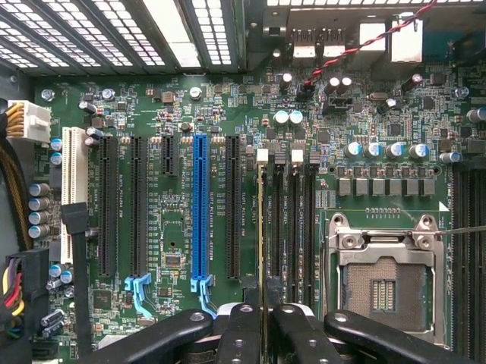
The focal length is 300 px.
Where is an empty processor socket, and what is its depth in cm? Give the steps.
Position in the image: (383, 284)
Endpoints: (325, 277), (444, 280)
Size in pixels = sqrt((444 - 325)^2 + (280 - 277)^2) = 119 px
Physical size ≈ 7.5 cm
Distance = focal length * physical size / size in pixels = 300 * 7.5 / 119 = 18.9 cm
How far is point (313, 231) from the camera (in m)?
0.19
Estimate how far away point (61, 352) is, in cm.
19.9
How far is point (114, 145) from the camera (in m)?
0.20
